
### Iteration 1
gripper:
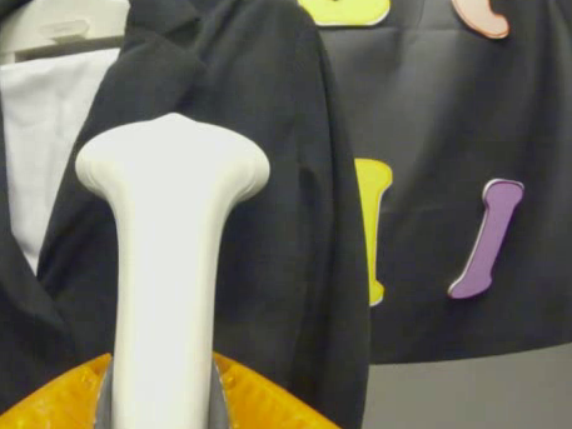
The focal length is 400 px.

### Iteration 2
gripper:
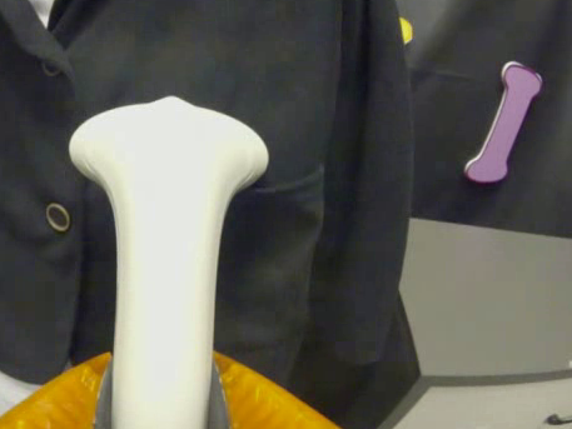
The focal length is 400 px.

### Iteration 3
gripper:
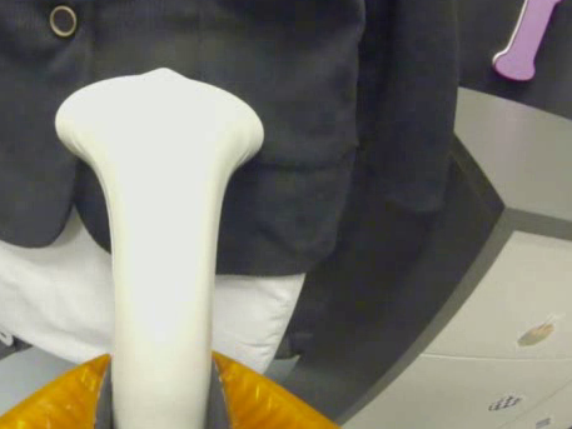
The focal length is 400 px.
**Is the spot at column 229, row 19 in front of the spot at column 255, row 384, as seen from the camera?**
no

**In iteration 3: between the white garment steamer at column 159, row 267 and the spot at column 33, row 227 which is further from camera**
the spot at column 33, row 227

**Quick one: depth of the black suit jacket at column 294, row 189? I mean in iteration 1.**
28 cm

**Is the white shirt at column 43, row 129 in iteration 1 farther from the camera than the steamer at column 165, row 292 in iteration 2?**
yes

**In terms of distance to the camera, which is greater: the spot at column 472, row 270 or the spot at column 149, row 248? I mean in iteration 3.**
the spot at column 472, row 270

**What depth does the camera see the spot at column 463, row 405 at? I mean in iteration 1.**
40 cm

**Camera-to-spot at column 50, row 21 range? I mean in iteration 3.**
20 cm

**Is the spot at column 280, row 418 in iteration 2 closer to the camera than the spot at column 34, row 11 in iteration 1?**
yes

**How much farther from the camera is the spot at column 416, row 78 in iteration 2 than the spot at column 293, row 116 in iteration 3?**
44 cm

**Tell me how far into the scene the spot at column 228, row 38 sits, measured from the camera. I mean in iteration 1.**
27 cm

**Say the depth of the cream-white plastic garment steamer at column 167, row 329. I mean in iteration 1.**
11 cm

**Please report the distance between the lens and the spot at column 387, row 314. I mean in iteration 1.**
78 cm

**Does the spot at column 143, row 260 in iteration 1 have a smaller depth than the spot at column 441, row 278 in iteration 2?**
yes

